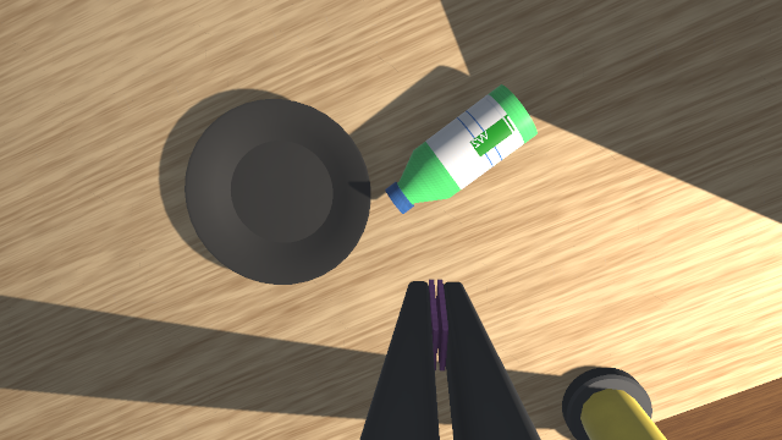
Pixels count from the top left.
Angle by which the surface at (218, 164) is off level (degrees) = 26
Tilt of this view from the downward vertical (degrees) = 11
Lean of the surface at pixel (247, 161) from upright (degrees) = 89
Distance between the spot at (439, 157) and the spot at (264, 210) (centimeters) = 19.2
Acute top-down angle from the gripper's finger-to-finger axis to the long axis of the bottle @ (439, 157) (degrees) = 38
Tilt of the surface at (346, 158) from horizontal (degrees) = 27
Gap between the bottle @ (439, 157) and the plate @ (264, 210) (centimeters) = 1.5
